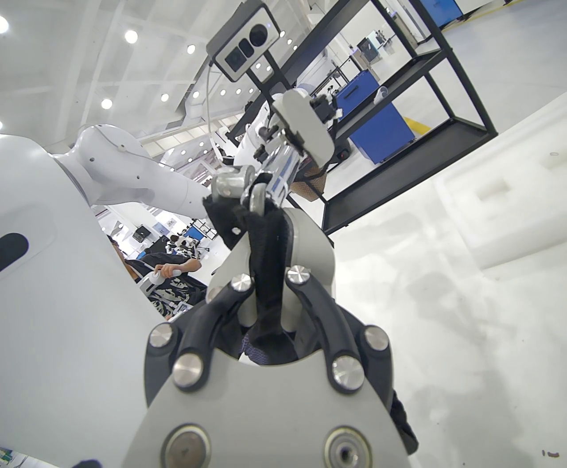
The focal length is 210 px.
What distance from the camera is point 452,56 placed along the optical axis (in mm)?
621

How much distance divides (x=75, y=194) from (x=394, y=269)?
49.2 cm

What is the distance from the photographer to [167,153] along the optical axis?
5.554 metres

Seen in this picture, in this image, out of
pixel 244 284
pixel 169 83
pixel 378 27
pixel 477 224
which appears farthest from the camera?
pixel 169 83

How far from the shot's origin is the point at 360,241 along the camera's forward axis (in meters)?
0.507

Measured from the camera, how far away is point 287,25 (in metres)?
5.169

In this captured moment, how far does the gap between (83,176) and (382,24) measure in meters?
6.134

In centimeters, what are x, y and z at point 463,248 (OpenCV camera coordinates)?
(28.7, 3.6, 31.1)

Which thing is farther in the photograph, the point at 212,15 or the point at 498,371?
the point at 212,15

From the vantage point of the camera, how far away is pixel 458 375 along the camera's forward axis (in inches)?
8.43

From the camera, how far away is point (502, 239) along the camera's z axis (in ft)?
0.788

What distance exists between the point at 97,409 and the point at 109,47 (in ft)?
17.475

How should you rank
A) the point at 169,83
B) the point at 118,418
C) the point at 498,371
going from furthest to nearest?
the point at 169,83 → the point at 118,418 → the point at 498,371

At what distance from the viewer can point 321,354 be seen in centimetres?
6.4

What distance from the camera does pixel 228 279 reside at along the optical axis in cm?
9.4

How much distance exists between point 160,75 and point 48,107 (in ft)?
7.687

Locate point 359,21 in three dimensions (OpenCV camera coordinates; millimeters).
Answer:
(1727, -4233, 4102)

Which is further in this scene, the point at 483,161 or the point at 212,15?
the point at 212,15

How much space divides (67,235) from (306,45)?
86.9 cm

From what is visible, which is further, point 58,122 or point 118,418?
point 58,122

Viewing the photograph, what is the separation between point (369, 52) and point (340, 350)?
19.678ft

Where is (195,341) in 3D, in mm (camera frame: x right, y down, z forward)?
(-25, 36, 65)

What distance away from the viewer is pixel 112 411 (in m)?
0.211
